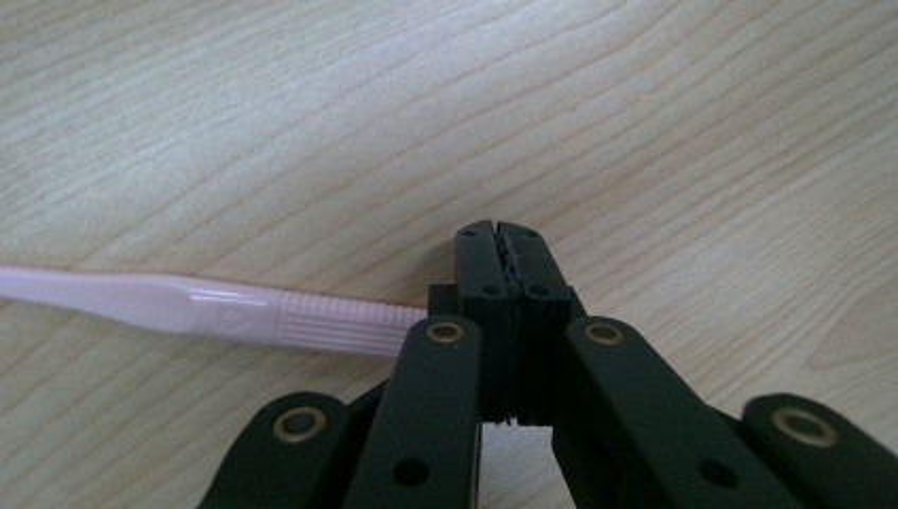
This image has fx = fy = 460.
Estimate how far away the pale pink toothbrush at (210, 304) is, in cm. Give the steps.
Actual size ≈ 1.2 cm
Opposite edges: (207, 335), (214, 280)
Size in the image = sqrt((214 - 207)^2 + (335 - 280)^2) = 55 px
Depth = focal length * actual size / size in the image = 460 * 1.2 / 55 = 10.0 cm
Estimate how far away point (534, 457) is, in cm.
12.0
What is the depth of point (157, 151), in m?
0.094
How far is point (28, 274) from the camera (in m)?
0.092
